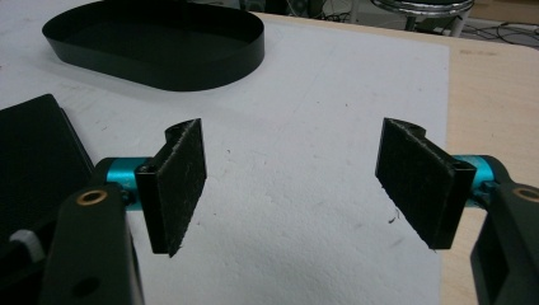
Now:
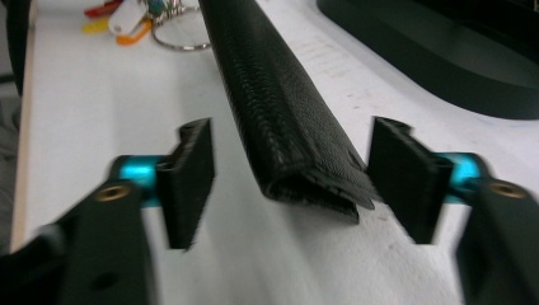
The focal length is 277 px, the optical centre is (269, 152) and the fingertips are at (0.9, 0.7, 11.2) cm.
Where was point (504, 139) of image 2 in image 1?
[222, 100]
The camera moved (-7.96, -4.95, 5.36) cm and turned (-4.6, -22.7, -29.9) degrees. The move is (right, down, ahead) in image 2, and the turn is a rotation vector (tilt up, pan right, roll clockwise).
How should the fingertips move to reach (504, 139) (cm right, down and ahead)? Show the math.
Match in image 1: (222, 100)
Lens distortion: small
Corrected for the turn = (222, 100) rotated by (4.6, 22.7, 29.9) degrees = (369, 87)
Shift in x = 369 - 504 = -135 px
Pixels from centre = 369 - 269 = 100 px
Depth = (focal length × move right - pixels from centre × move ahead) / shift = (277 × (-7.96) - 100 × 5.36) / (-135) = (-2204.92 - 536) / (-135) = -2740.92 / (-135) = 20.3 cm
Right of the camera ≈ 17.4 cm
Down from the camera ≈ -1.0 cm
From the fingertips = (right, down, depth) - fingertips = (17.4, -1.0, 20.3) - (0.9, 0.7, 11.2) = (16.5, -1.7, 9.1) cm
Between the fingers? no
